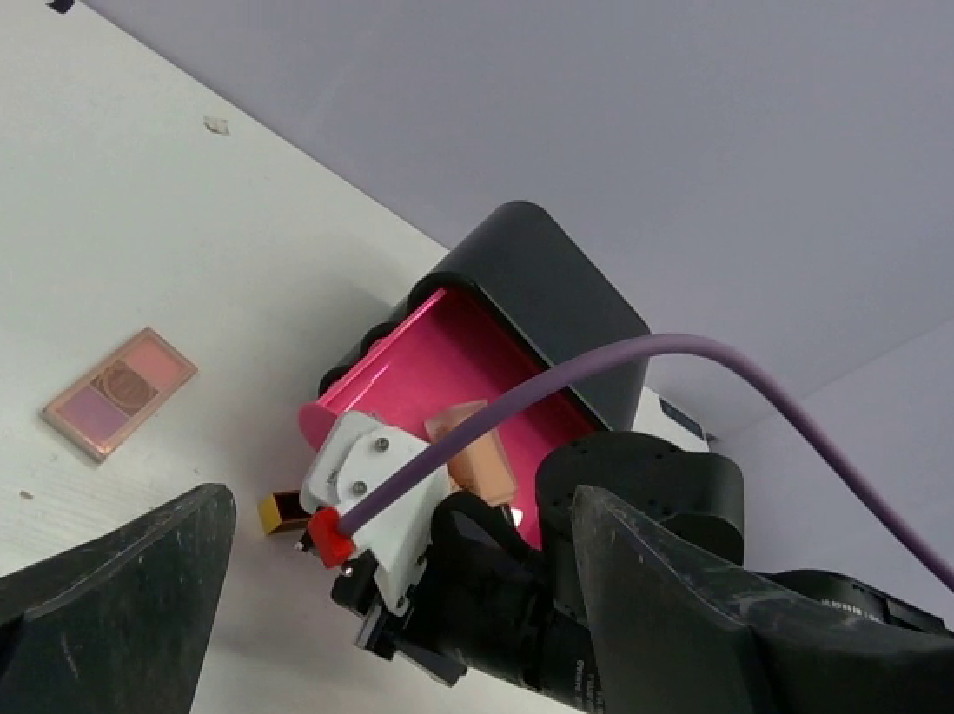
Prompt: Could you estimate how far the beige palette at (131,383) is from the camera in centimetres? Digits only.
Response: 45.6

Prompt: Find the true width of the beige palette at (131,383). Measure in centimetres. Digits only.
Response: 4.7

